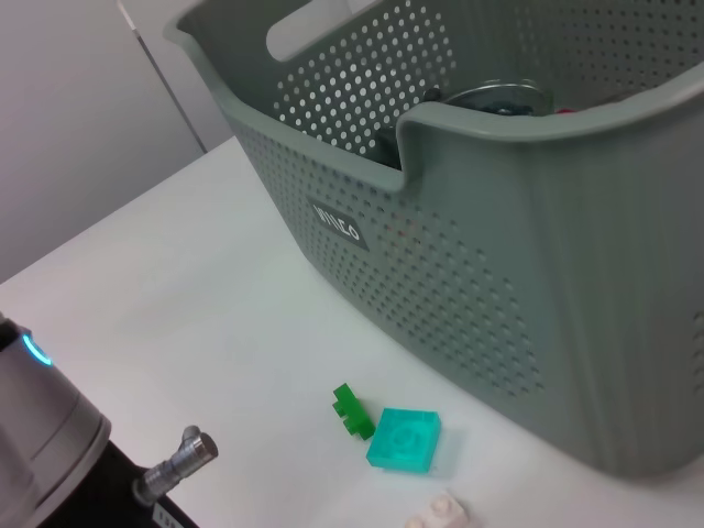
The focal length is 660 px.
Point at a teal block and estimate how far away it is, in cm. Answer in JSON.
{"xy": [404, 442], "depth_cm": 35.0}
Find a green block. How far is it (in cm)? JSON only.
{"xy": [358, 424], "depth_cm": 36.7}
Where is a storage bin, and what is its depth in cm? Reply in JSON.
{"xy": [529, 255], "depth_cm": 22.2}
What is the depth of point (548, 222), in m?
0.204
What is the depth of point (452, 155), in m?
0.214
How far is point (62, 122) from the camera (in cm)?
77.1
